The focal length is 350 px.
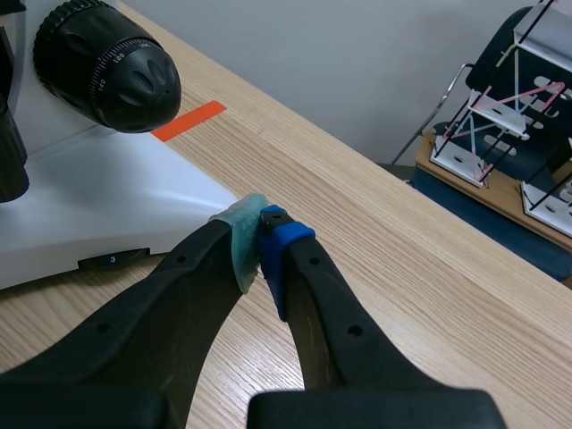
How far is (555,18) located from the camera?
73.0 centimetres

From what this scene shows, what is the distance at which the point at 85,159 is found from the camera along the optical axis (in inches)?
8.51

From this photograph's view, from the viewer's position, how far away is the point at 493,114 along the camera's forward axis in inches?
33.81

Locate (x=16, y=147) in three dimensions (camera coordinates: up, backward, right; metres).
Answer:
(0.029, -0.151, -0.120)

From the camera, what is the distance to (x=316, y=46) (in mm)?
1128

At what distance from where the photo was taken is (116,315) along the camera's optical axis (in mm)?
68

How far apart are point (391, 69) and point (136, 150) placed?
1092mm

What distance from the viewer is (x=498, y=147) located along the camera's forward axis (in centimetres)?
102.1

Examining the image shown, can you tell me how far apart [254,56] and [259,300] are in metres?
1.06

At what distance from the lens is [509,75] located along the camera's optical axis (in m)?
0.83

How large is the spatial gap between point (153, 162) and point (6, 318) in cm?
12.9

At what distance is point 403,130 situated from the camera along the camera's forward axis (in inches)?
50.69

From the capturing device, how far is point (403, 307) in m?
0.29

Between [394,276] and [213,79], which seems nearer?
[394,276]

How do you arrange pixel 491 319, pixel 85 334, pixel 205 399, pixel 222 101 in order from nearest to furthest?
pixel 85 334, pixel 205 399, pixel 491 319, pixel 222 101

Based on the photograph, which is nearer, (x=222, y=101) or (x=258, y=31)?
(x=222, y=101)

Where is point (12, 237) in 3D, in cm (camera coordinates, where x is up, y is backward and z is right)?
(-1.3, -18.5, -15.0)

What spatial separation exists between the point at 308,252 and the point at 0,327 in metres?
0.21

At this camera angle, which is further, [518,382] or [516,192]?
[516,192]

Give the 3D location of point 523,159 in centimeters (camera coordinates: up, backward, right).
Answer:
(15.8, -102.9, 68.9)

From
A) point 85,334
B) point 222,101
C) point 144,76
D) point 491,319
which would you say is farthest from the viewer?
point 222,101

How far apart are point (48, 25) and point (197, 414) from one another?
21.5 centimetres

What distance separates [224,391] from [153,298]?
0.17 m
